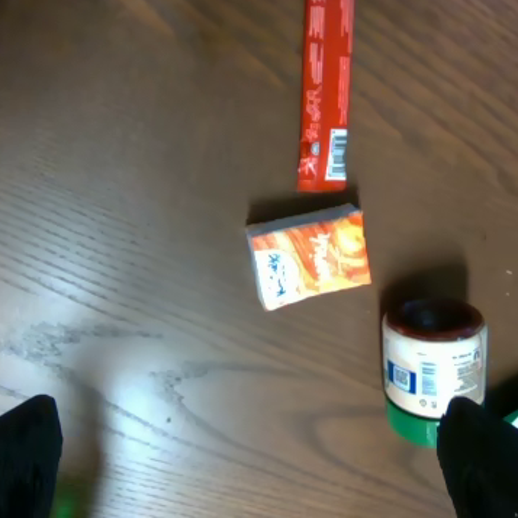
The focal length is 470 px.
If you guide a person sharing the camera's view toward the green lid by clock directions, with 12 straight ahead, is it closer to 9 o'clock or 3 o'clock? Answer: 3 o'clock
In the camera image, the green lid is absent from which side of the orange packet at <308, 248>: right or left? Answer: left
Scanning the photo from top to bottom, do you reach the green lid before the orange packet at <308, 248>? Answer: no
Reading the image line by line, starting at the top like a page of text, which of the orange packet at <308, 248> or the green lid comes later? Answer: the green lid
